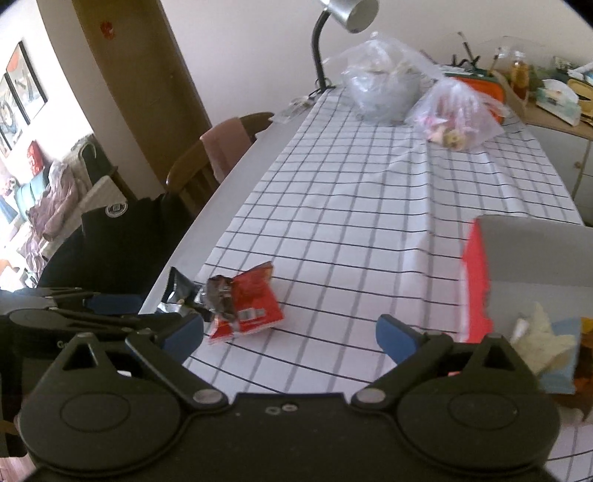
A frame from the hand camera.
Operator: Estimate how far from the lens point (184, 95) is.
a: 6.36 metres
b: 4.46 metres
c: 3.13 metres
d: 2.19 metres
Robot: d
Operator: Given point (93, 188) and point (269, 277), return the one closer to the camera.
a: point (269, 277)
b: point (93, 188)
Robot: a
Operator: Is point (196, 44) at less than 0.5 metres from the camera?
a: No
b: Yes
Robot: a
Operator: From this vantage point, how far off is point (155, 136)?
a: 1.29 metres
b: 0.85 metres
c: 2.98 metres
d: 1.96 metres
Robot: d
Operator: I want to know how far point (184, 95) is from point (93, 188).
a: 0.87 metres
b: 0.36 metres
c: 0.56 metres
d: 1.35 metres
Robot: d
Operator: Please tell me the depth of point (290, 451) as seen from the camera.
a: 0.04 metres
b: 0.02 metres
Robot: a
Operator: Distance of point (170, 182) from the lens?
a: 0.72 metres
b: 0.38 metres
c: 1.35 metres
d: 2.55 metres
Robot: a
